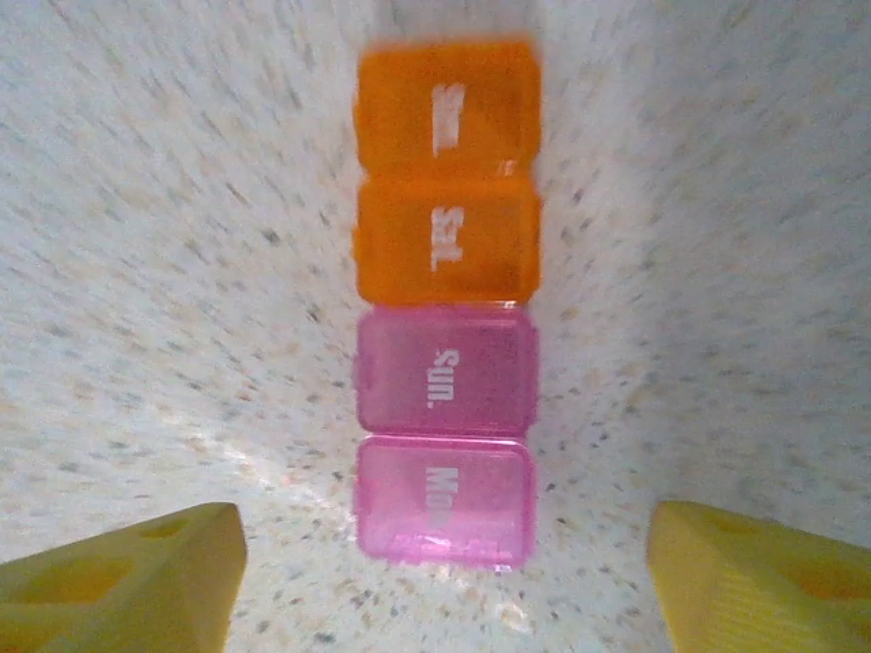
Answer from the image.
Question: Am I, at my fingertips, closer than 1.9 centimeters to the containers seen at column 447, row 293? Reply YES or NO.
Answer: NO

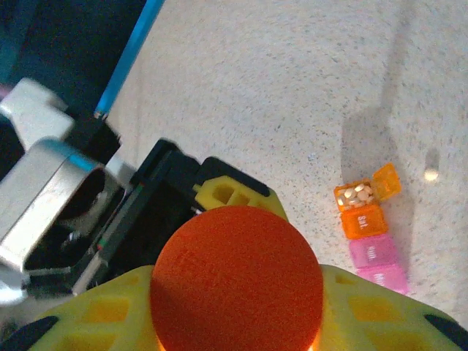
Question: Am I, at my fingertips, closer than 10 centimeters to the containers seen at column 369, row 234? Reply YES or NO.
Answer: NO

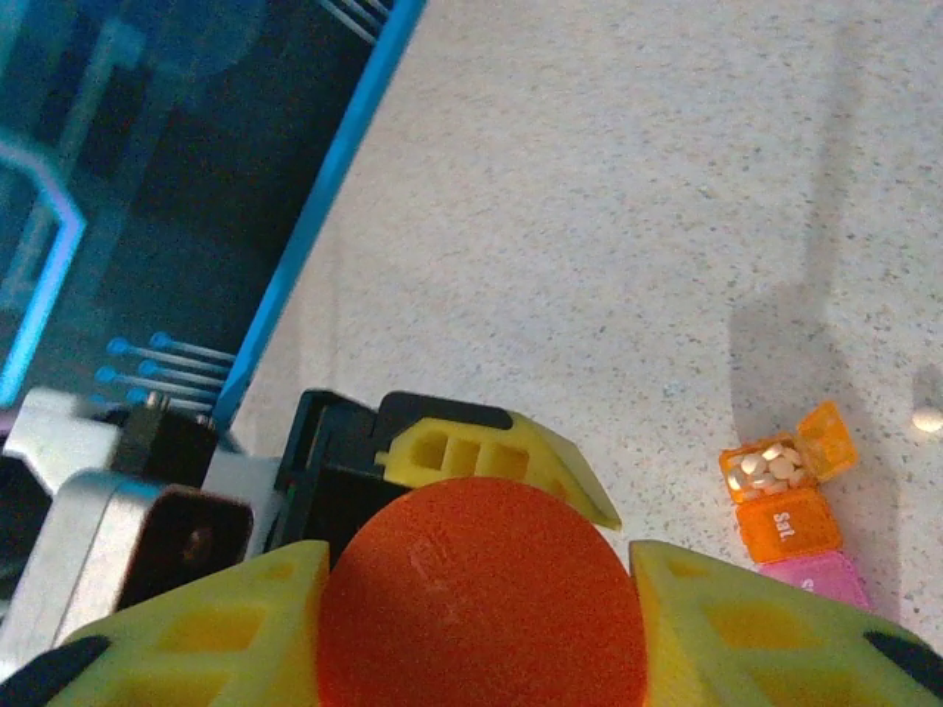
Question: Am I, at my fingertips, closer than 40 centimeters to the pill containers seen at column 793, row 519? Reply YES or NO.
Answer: YES

